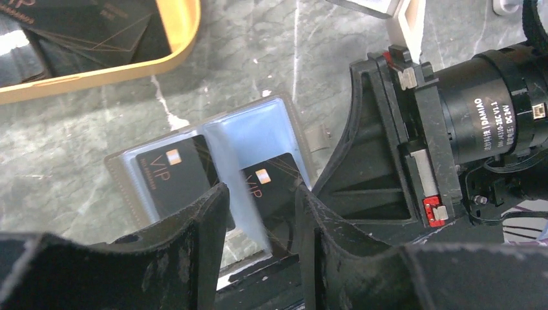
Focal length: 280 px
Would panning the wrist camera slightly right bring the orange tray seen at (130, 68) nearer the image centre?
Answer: No.
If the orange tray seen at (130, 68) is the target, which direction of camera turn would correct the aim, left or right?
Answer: Left.
